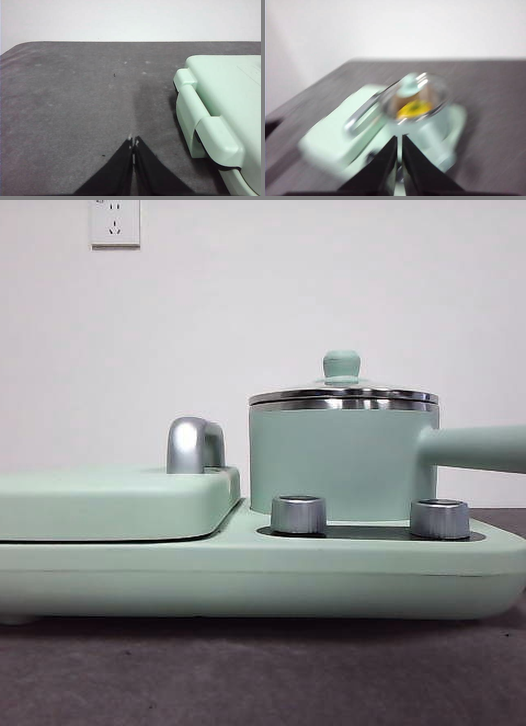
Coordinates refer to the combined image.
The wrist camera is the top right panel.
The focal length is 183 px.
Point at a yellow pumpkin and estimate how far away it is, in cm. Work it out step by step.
Location: (413, 108)
Edge pixels: (397, 115), (430, 103)
Size in the image = sqrt((430 - 397)^2 + (115 - 103)^2) = 35 px
Real size: about 8.5 cm
Depth = focal length * real size / size in the image = 183 * 8.5 / 35 = 44.4 cm
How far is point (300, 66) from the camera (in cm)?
145.9
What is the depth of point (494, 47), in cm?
71.1
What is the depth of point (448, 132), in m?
0.404
